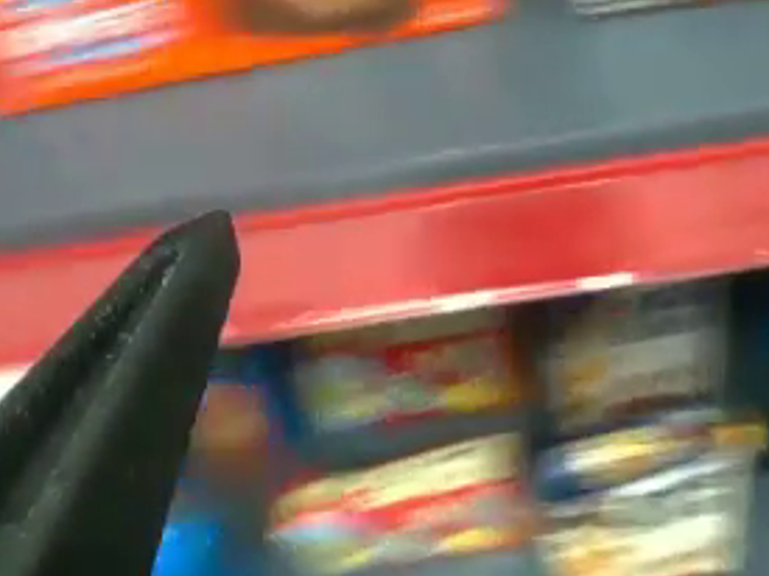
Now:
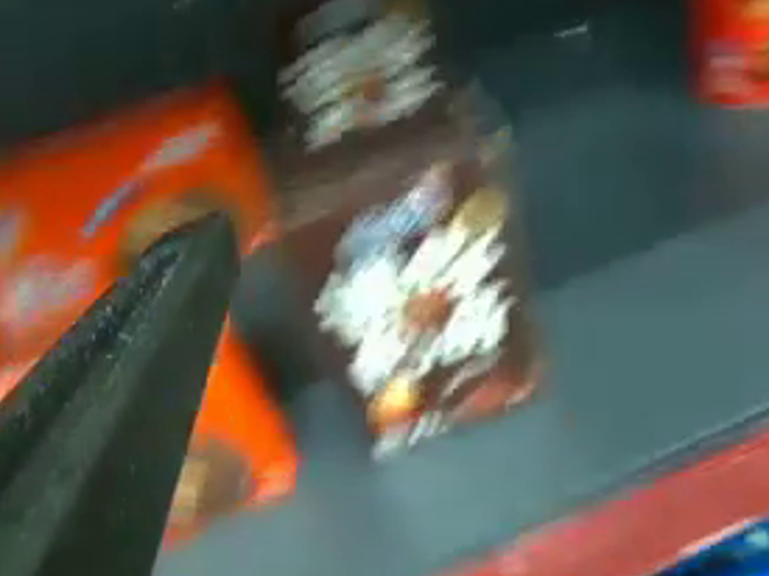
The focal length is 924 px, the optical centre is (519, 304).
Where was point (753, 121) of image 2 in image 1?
out of view
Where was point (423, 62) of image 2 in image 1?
out of view
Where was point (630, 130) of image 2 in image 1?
out of view
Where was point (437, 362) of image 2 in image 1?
out of view
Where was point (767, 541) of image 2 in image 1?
out of view
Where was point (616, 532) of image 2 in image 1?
out of view
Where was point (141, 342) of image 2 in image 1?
on the gripper
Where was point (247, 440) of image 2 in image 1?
out of view
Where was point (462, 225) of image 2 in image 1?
out of view
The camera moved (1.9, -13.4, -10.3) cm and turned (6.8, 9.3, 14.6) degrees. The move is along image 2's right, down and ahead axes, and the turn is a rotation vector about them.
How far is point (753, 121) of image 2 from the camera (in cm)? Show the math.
Same point in image 1: out of view, so can't triangulate
Depth by eye ≈ 56.8 cm
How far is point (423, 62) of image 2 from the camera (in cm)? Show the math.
Same point in image 1: out of view, so can't triangulate
Depth by eye ≈ 51.7 cm
